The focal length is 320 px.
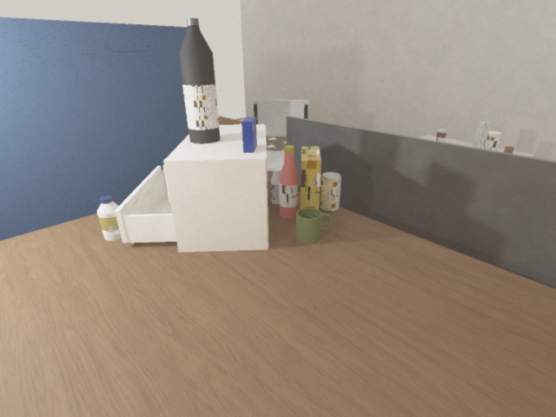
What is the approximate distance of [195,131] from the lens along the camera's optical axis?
898mm

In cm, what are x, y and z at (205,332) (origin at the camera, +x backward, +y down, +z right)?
(-62.0, 23.9, -14.0)

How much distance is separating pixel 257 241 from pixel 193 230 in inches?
6.78

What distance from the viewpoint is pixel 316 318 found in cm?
65.1

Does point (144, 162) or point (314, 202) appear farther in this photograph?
point (144, 162)

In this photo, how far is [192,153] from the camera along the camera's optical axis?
82.4 cm

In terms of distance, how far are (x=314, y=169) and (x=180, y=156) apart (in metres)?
0.38

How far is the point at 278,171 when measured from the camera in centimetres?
110.9

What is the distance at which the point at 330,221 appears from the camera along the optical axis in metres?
0.94

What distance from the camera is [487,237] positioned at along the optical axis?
105.4 centimetres

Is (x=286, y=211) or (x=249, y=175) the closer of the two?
(x=249, y=175)

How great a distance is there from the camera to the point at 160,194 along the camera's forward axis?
1.15 metres

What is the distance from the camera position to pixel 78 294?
2.365ft

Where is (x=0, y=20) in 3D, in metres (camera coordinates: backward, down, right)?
(-1.017, -0.595, -0.878)

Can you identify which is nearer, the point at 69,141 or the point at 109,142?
the point at 69,141

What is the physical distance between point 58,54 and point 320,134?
103.7cm

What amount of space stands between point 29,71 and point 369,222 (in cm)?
125.5
